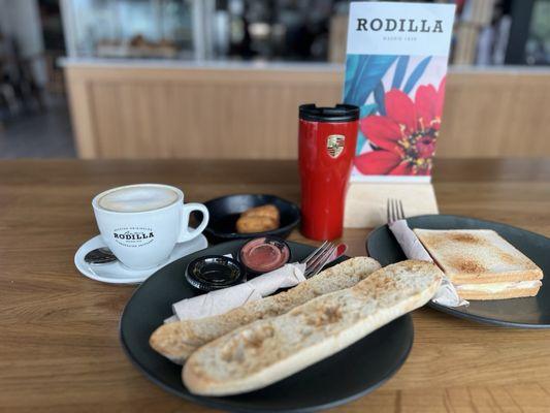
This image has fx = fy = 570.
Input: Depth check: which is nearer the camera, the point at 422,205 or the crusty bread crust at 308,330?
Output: crusty bread crust at 308,330
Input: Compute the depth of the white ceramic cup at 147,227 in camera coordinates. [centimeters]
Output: 59.2
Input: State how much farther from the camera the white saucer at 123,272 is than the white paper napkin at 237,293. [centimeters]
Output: 8.5
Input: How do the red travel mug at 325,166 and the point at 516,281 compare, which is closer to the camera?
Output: point at 516,281
